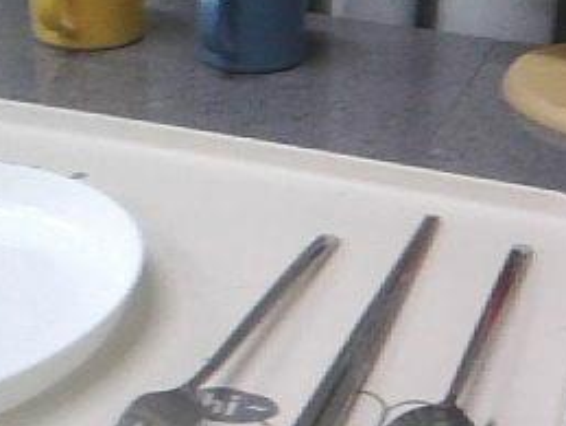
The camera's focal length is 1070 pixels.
Query: Could you estimate how far the surface at (221, 199) is from the camera? Roughly is fine. Tell me briefly.
Result: The surface at (221, 199) sits about 0.50 m away.
Query: In this picture, how far from the camera is the surface at (519, 138)? Roughly is fine. Tell me briefly.
Result: Depth: 0.58 m.
Query: What is the distance between the camera and the surface at (204, 405)? Roughly is fine. Tell me briefly.
Result: Somewhere near 0.37 m.
Query: What is the distance between the surface at (204, 405) and the surface at (221, 199), measured point to point? Roughly is fine. Tell me briefly.
Result: About 0.15 m, straight-line.
Query: Determine whether the surface at (280, 213) is located at a distance greater than 0.2 m from the camera.
Result: yes
Query: Taking depth into account, what's the distance between the surface at (84, 422) and the surface at (280, 213)? Roughly is fine. Tell me briefly.
Result: Roughly 0.16 m in a straight line.
Query: What's the depth to the surface at (84, 422)? Roughly is fine. Tell me briefly.
Result: 0.36 m.
